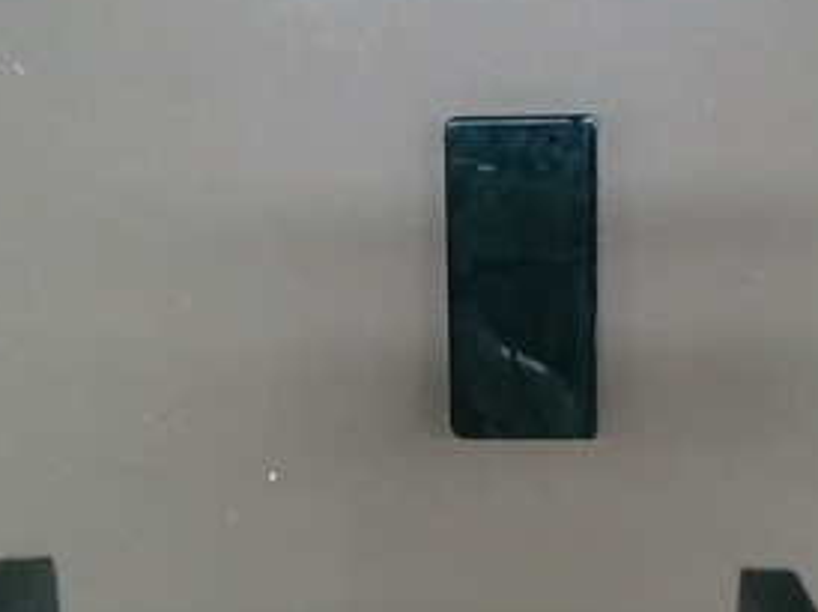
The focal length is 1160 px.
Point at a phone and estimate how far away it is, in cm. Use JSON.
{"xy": [520, 171], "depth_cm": 54.2}
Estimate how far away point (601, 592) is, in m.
0.579
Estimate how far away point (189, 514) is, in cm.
58.0
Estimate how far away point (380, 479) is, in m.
0.575
